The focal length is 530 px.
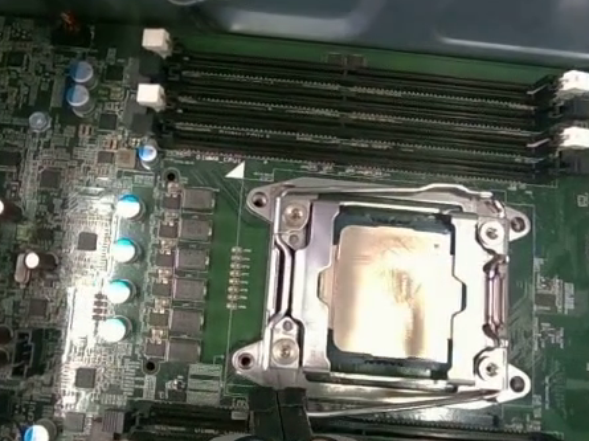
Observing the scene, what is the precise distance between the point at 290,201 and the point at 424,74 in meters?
0.070

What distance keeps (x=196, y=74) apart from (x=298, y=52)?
0.039 meters

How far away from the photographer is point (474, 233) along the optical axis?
0.189m

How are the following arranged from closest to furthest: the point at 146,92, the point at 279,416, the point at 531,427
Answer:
the point at 279,416, the point at 146,92, the point at 531,427

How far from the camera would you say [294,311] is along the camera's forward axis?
0.178 m

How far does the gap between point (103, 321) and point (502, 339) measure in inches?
5.33

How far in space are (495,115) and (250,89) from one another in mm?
91

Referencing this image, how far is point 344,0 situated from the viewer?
0.180 metres

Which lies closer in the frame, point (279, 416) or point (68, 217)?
point (279, 416)

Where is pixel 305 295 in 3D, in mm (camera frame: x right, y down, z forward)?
(3, 25, 179)

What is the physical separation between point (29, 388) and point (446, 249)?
149 mm

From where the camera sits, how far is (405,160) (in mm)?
194

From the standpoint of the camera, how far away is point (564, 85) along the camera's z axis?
0.628ft

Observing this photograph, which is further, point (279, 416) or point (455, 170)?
point (455, 170)

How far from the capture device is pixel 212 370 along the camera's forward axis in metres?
0.177

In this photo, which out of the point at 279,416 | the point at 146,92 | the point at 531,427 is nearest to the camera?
the point at 279,416

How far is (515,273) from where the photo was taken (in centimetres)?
19.6

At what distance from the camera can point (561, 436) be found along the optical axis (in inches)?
7.51

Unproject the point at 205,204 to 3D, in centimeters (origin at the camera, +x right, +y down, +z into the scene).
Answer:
(-3.0, -0.5, 17.7)

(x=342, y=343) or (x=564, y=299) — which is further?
(x=564, y=299)

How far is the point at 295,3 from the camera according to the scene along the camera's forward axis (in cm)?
18.4

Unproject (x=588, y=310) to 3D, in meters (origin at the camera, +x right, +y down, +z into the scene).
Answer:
(0.104, 0.032, 0.198)

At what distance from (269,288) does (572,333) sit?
109 millimetres
